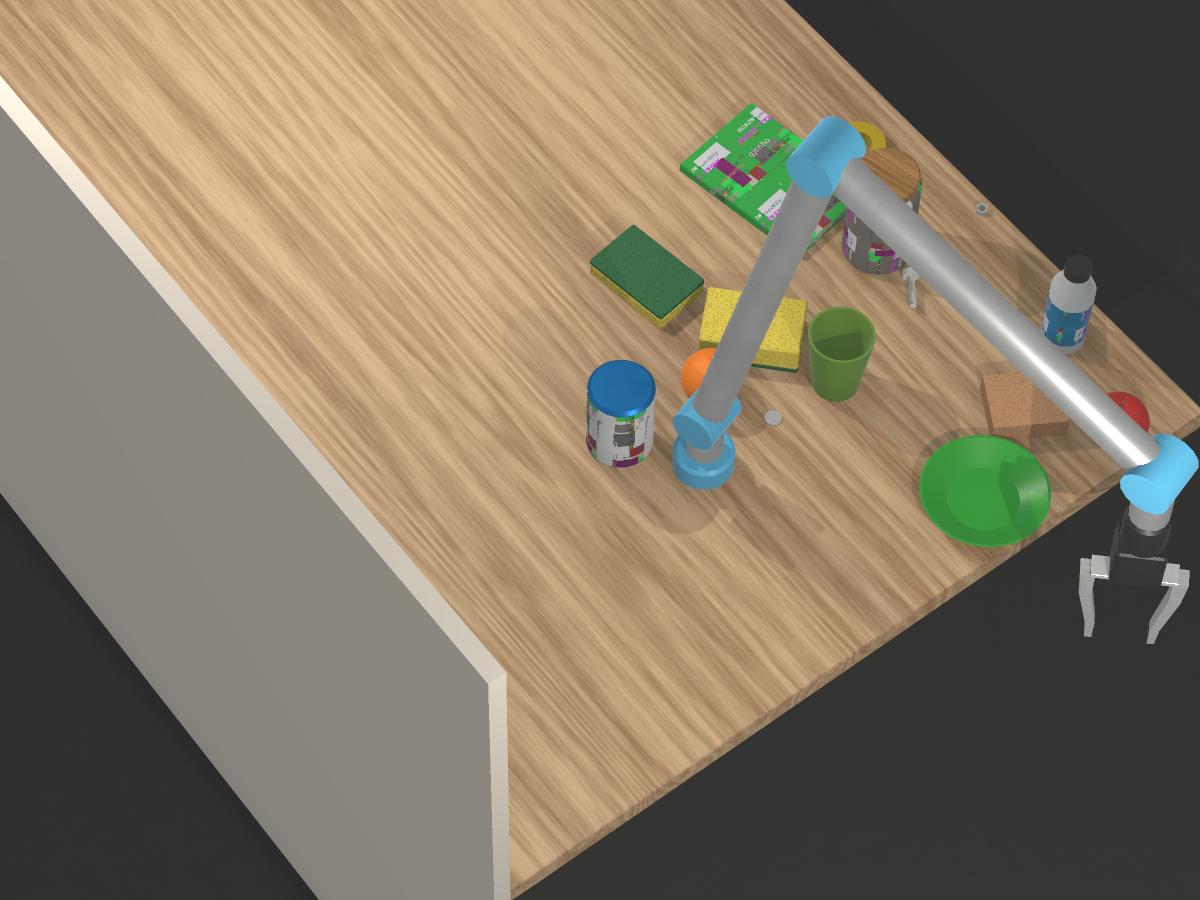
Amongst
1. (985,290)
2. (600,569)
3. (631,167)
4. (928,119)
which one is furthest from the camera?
(928,119)

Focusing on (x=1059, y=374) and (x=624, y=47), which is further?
(x=624, y=47)

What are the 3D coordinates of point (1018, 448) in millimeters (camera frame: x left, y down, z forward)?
(-459, -2, 3654)

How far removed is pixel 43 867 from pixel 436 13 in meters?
1.14

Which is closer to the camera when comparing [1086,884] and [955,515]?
[955,515]

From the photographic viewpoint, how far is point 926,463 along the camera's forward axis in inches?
143.37

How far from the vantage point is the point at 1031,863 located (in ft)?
13.40

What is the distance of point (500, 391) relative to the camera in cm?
371.0

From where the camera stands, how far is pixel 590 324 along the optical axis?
3.76m

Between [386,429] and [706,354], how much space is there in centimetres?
36.3

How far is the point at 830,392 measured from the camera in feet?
12.11

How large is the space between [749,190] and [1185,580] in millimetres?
825

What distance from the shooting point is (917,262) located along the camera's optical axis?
10.127 feet

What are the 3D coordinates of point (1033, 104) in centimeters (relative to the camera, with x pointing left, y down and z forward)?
(-61.4, -48.9, 471.8)

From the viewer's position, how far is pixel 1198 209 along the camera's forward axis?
15.167 ft

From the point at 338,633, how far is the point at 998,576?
1.26m

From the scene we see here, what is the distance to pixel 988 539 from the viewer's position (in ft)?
11.81
